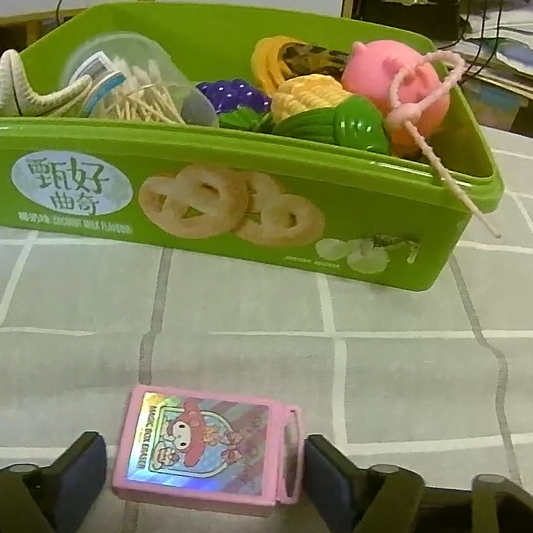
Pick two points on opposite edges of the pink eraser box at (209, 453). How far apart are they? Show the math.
Real size ≈ 3.8 cm
Opposite edges: (203, 509), (217, 395)
Size in the image = √((217 − 203)² + (509 − 395)²) = 115 px
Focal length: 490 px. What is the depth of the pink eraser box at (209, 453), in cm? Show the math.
Depth = focal length × real size ÷ size in the image = 490 × 3.8 ÷ 115 = 16.2 cm
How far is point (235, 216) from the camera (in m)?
0.201
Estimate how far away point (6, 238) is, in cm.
23.4
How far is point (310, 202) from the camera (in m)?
0.185
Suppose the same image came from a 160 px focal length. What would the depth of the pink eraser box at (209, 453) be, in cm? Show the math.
Depth = focal length × real size ÷ size in the image = 160 × 3.8 ÷ 115 = 5.3 cm
